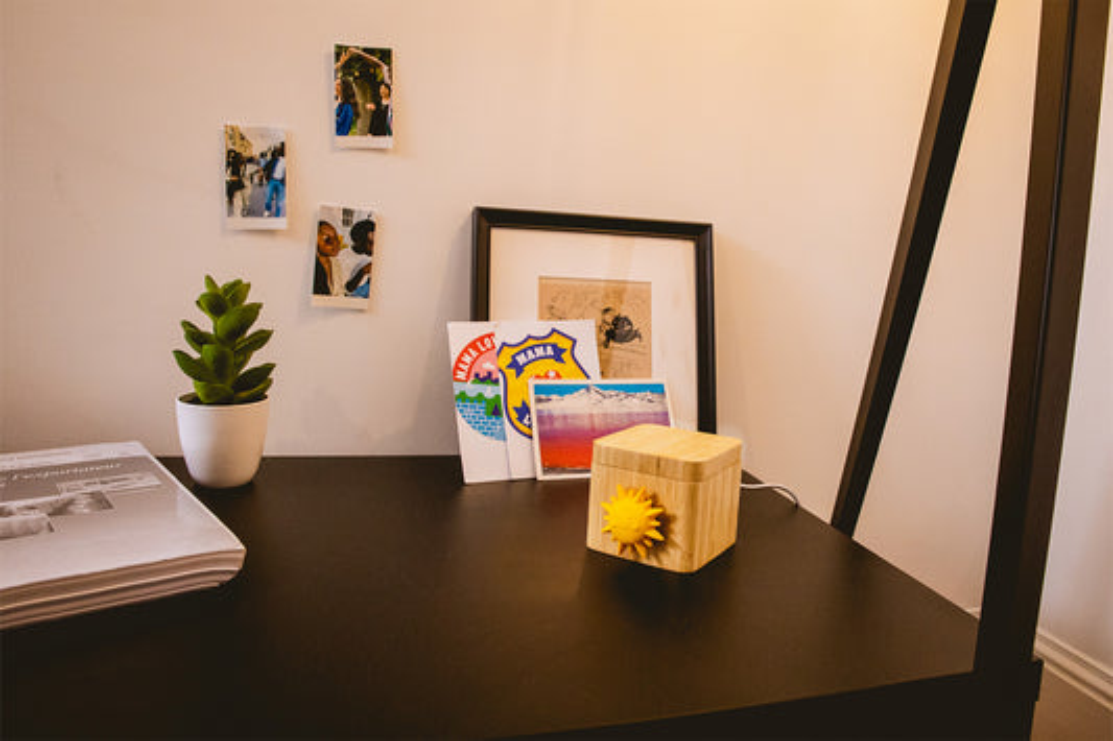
From the camera's viewpoint, the closer of the wooden box at (665, 495) and the spot at (481, 341) is the wooden box at (665, 495).
Of the white ceramic pot at (222, 441) and the photo of person on wall at (343, 257), the one with the larger depth is the photo of person on wall.
The framed artwork at (608, 293) has a depth from the camera of 29 inches.
The small print photo at (587, 418) lies at roughly 26 inches from the camera.
Seen from the camera, the spot at (40, 216) lies at a depth of 25 inches.
As far as I can tell, the spot at (282, 165) is 26 inches from the camera.
The small print photo at (587, 418) and the spot at (40, 216) are 18 inches apart.
